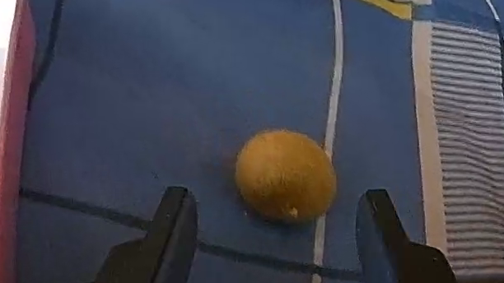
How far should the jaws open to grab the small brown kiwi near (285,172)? 0.028 m
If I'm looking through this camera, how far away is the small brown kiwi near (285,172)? 0.134 m
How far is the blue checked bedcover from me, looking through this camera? 0.186 m
